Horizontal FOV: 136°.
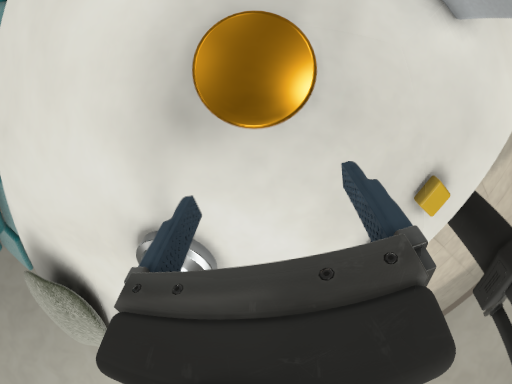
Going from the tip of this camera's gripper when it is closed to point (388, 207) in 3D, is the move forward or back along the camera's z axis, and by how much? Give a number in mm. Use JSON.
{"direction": "back", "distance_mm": 66}

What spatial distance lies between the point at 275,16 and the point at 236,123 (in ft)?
0.256

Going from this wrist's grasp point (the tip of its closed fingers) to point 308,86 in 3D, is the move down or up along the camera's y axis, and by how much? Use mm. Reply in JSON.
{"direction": "up", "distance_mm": 68}

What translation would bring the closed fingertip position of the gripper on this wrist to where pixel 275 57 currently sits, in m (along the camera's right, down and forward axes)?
(0.005, -0.084, -0.037)

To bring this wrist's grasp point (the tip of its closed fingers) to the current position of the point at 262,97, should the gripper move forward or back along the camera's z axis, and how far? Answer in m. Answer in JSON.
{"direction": "back", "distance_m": 0.023}

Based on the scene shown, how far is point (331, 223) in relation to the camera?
29.5 centimetres

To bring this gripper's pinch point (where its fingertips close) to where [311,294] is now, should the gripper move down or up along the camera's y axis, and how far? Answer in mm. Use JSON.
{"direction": "down", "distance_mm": 29}

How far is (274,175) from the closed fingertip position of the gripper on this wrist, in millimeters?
108

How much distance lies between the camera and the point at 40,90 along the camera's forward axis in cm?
19.2

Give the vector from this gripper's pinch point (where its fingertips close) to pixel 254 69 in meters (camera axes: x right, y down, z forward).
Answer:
(-0.009, -0.077, -0.033)

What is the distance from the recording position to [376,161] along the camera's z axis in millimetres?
241

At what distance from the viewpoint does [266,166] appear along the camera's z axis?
25.4cm

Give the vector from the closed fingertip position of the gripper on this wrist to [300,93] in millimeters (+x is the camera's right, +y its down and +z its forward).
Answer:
(21, -63, -26)

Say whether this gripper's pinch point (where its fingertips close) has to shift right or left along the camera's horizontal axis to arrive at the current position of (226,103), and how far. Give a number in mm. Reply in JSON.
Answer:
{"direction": "left", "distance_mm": 27}

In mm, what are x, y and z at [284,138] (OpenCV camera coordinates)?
(32, -60, 235)

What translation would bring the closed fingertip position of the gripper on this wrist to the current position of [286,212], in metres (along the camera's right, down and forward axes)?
(0.034, 0.029, 0.134)

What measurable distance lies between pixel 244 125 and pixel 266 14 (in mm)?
78

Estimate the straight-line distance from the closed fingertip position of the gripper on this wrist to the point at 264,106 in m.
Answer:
0.059

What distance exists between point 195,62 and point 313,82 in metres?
0.079

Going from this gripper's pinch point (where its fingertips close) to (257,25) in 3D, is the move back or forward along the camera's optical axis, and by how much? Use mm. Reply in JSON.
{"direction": "back", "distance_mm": 48}
